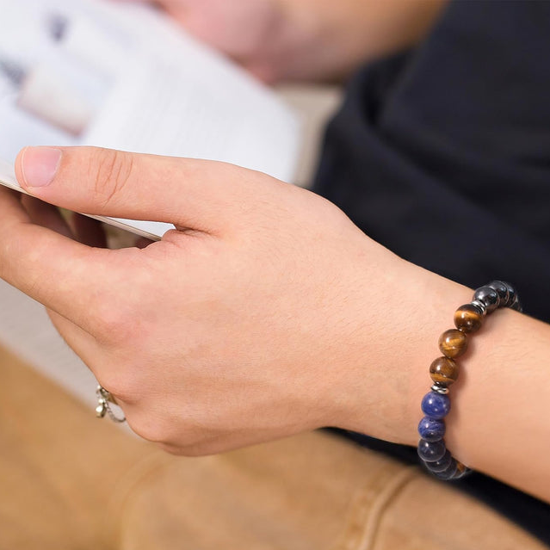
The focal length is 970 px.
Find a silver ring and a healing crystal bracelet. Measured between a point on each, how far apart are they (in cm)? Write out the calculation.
Silver ring: at (107, 405), depth: about 35.9 cm
Healing crystal bracelet: at (450, 373), depth: about 32.6 cm
Gap across the image: about 12.1 cm
Depth gap = 35.9 - 32.6 = 3.3 cm
Total distance = sqrt(gap across the image^2 + depth gap^2) = sqrt(12.1^2 + 3.3^2) = 12.5 cm
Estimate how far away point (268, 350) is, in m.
0.332
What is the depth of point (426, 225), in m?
0.426
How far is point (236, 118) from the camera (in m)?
0.471
